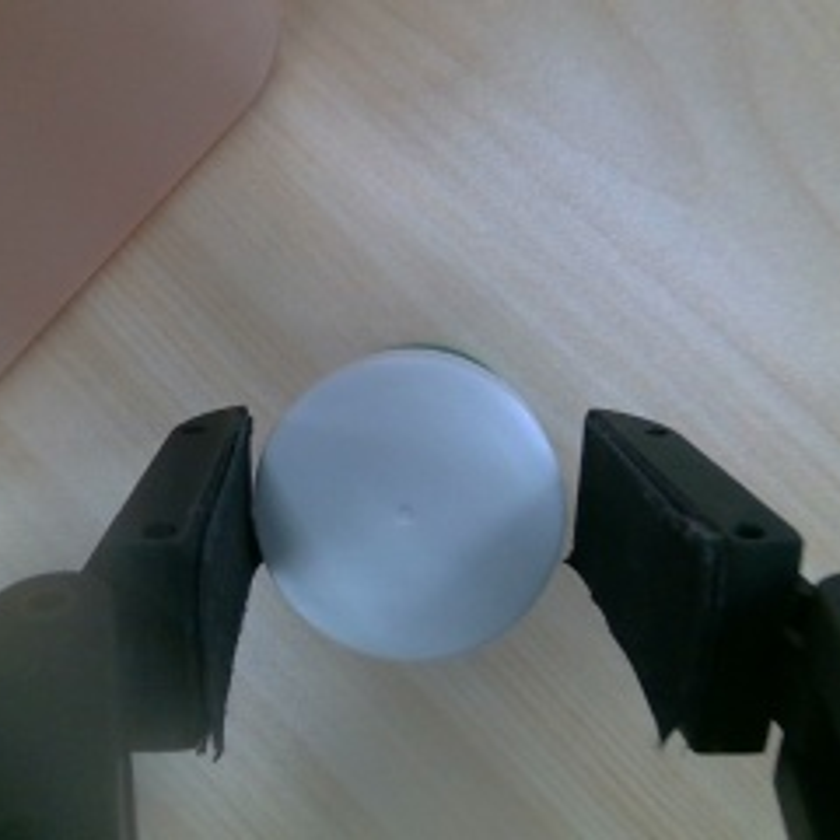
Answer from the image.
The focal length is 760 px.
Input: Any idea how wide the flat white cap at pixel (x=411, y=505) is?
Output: 3.4 cm.
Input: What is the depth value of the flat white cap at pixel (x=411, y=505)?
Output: 8.2 cm.
